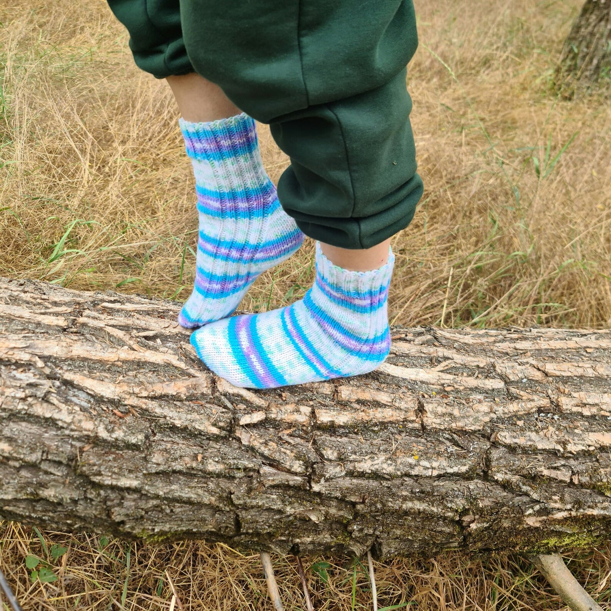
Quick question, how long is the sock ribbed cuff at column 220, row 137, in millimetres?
~82 millimetres
